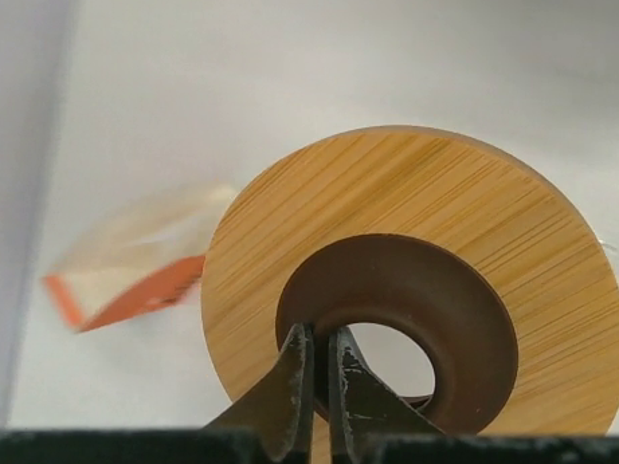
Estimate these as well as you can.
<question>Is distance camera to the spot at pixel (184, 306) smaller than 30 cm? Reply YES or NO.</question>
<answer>NO</answer>
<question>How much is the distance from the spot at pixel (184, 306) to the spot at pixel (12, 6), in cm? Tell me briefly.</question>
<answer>distance from the spot at pixel (184, 306) to the spot at pixel (12, 6) is roughly 33.8 cm</answer>
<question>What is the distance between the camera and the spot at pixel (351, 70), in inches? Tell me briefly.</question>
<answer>The range from the camera to the spot at pixel (351, 70) is 17.5 in.</answer>
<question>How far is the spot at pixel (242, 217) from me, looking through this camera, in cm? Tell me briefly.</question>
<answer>The range from the camera to the spot at pixel (242, 217) is 14.7 cm.</answer>
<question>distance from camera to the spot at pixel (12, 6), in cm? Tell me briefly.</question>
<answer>The z-distance from the camera to the spot at pixel (12, 6) is 53.8 cm.</answer>
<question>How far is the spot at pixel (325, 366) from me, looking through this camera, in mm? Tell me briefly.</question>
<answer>The spot at pixel (325, 366) appears at a camera distance of 106 mm.</answer>
